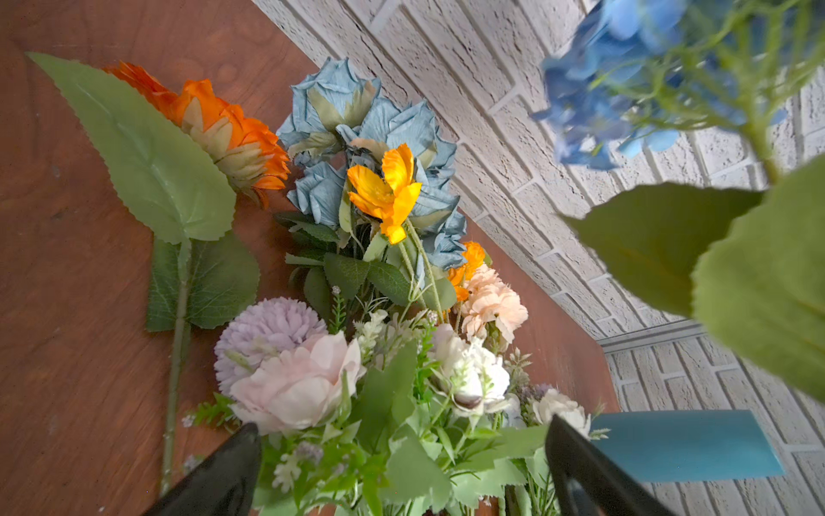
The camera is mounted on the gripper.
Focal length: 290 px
- Adding atmospheric haze in post, where far objects fade toward gray, which of the white bloom at column 554, row 405 or the green stem at column 181, row 327 would keep more of its original color?
- the green stem
- If a photographer sorted just the white bloom at column 554, row 405 and the green stem at column 181, row 327 into near and far layers, would the white bloom at column 554, row 405 go in the background or the foreground?
- the background
- After rotating the image 360 degrees, is the green stem at column 181, row 327 on the left or right of the white bloom at column 554, row 405?
- left
- If you cut out the white bloom at column 554, row 405 and the green stem at column 181, row 327 and pasted them in a row keeping their left-to-right order, which would be leftmost, the white bloom at column 554, row 405 or the green stem at column 181, row 327?
- the green stem
- If the photo is cropped starting at the lower edge, would the white bloom at column 554, row 405 be removed before the green stem at column 181, row 327?
- yes
